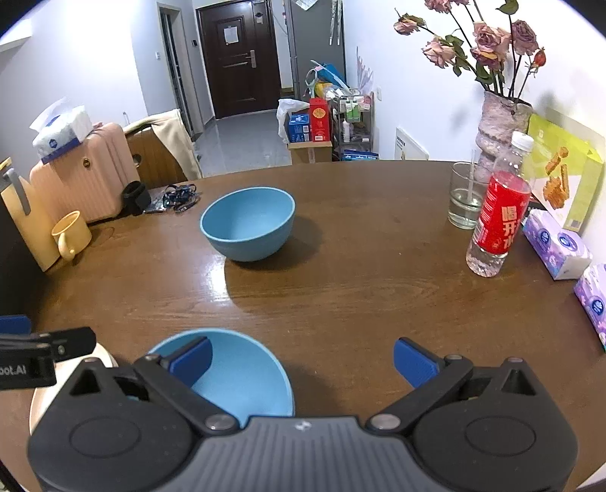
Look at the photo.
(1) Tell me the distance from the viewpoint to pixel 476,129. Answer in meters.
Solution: 0.690 m.
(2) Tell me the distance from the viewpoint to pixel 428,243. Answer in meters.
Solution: 0.447 m.
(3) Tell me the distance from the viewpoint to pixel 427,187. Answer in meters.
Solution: 0.578 m.
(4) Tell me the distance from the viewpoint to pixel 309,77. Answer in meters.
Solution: 2.298 m.
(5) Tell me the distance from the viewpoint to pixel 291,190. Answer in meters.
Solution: 0.600 m.
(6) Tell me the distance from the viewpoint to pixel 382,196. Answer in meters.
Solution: 0.557 m.
